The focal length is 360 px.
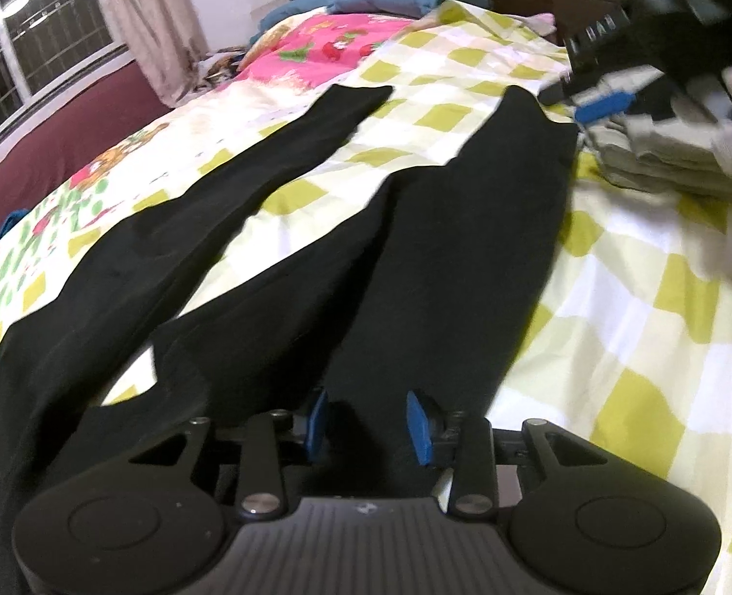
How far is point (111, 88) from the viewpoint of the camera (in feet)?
4.623

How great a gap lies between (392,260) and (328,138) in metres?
0.285

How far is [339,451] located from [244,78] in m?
1.035

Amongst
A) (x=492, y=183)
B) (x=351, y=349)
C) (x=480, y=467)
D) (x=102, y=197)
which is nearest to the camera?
(x=480, y=467)

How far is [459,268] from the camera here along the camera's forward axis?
0.206 metres

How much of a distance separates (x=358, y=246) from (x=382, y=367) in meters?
0.076

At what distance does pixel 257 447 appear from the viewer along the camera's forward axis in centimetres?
8.0

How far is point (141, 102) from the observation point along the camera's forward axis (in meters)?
1.519

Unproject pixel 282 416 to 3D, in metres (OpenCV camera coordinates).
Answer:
(-0.025, 0.035, 0.102)

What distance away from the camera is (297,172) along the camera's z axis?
1.200 ft

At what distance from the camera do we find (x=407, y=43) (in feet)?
1.996

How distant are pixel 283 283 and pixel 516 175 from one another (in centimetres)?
18.6

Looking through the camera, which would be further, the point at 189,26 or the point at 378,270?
the point at 189,26

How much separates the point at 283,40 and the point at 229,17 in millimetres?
1340

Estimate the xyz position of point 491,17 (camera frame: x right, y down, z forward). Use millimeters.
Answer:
(260, -582, 549)

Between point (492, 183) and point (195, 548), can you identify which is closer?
point (195, 548)

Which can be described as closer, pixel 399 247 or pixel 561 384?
pixel 561 384

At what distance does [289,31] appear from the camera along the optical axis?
0.894 meters

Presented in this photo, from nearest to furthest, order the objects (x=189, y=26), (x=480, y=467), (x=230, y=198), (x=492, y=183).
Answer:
1. (x=480, y=467)
2. (x=492, y=183)
3. (x=230, y=198)
4. (x=189, y=26)

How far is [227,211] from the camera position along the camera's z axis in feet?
1.062

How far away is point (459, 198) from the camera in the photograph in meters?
0.243

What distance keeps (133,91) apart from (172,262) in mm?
2029

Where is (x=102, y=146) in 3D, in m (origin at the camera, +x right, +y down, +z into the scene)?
(-1.412, -0.824, 1.437)
